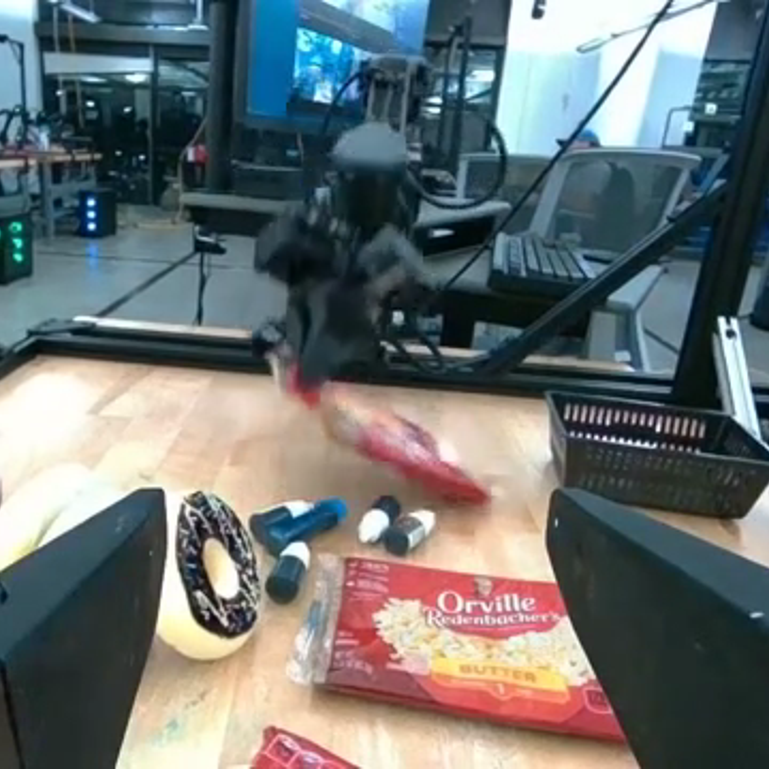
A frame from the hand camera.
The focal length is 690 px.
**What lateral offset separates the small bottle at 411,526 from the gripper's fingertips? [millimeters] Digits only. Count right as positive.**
+65

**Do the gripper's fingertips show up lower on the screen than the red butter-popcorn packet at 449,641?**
no

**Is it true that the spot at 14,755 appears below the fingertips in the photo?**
yes

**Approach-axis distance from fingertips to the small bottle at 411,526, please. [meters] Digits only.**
0.289

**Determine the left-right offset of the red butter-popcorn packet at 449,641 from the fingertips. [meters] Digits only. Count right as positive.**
+0.068

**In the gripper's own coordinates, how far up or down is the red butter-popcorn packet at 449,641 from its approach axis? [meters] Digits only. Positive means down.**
+0.179

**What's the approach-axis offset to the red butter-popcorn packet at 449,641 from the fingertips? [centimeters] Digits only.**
18.5

